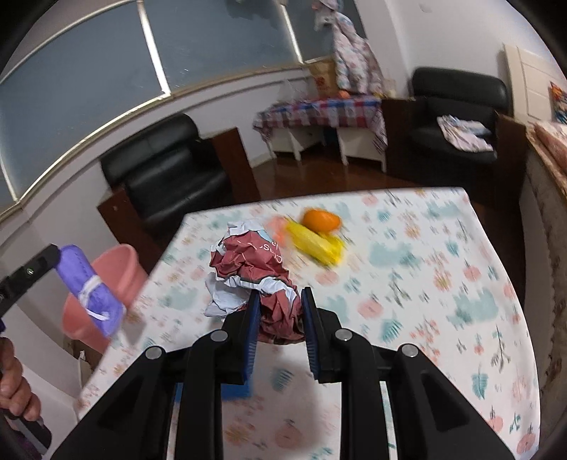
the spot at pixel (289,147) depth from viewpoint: 1943 mm.
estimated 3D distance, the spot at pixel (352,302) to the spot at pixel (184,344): 186 mm.
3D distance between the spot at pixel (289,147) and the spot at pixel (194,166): 942 mm.
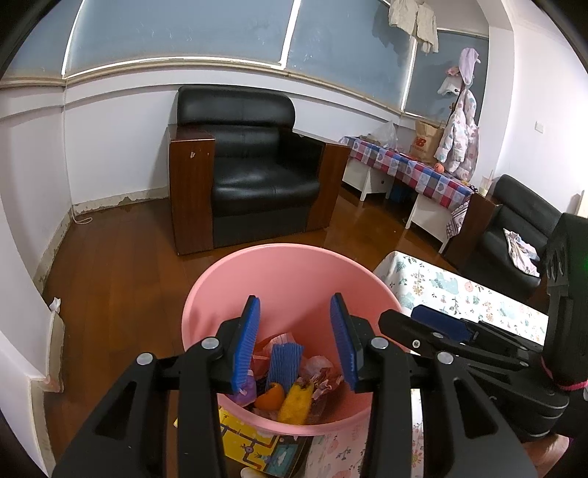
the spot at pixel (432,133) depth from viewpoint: 1473 mm.
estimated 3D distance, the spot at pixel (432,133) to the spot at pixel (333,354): 1921 mm.
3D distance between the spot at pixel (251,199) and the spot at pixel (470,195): 1348 mm.
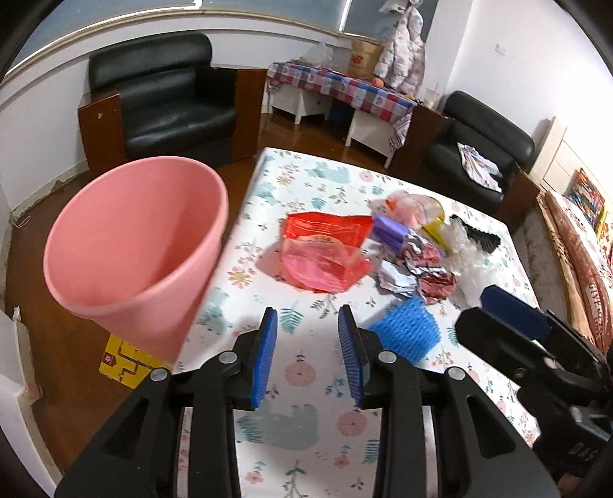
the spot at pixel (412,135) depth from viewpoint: 1206 mm.
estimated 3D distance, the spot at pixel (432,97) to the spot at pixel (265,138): 1154 mm.
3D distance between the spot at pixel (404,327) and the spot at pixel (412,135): 1392 mm.
